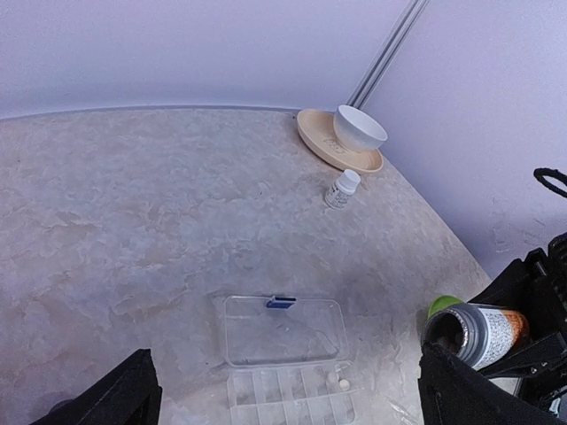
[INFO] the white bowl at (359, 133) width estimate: 4.2 in
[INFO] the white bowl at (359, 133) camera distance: 22.6 in
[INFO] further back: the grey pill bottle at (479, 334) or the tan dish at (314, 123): The tan dish
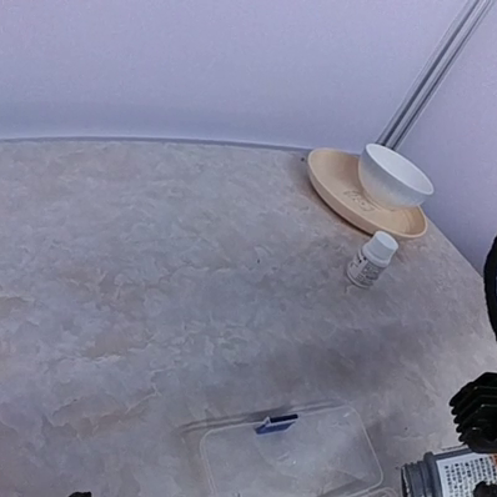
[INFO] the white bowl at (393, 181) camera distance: 22.6 in
